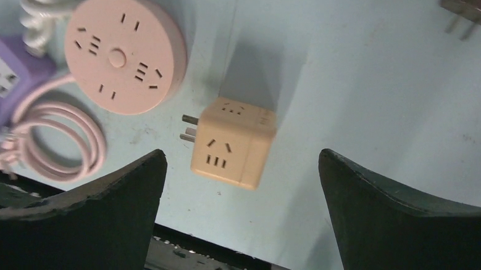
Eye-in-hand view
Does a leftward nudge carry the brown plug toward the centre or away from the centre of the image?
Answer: toward the centre
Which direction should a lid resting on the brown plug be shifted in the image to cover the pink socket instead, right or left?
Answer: left
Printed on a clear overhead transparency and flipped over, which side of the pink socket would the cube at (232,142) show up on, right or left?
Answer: left
